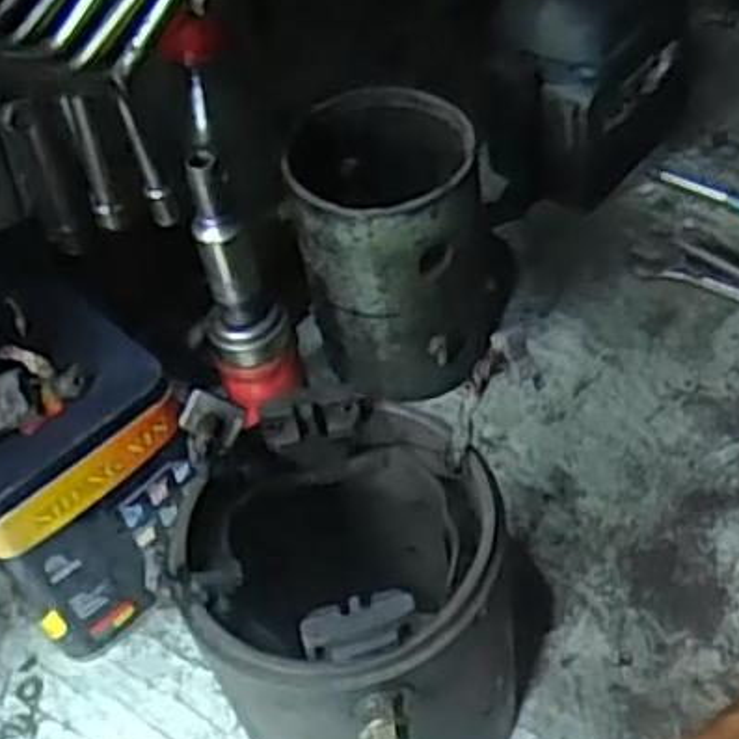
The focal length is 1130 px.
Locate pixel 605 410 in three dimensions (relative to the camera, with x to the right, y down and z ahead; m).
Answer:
(0.125, 0.021, 0.581)

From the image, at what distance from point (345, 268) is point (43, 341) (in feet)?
0.44

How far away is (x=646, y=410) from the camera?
22.74 inches

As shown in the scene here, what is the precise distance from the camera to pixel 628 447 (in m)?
0.56

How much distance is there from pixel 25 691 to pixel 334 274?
0.754ft

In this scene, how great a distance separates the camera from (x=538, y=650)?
1.632 feet

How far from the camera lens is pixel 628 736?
466mm

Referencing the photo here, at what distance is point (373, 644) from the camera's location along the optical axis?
1.133 feet

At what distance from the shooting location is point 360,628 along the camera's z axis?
343 mm

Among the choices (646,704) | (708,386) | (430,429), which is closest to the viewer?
(430,429)

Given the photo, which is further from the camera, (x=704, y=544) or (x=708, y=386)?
(x=708, y=386)

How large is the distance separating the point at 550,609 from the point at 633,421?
4.66 inches

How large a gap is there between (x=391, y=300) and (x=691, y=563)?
188 millimetres

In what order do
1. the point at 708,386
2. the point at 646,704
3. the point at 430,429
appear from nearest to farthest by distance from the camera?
the point at 430,429, the point at 646,704, the point at 708,386

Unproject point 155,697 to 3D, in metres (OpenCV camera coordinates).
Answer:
(-0.092, 0.143, 0.509)

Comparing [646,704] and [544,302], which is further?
[544,302]

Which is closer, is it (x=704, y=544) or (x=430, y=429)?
(x=430, y=429)

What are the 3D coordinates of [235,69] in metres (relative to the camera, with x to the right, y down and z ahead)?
(-0.061, -0.140, 0.540)

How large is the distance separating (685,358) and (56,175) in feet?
1.08

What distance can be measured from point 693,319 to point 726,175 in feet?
0.46

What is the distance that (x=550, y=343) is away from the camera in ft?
2.02

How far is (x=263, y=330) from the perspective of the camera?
1.637 feet

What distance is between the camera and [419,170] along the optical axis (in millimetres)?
579
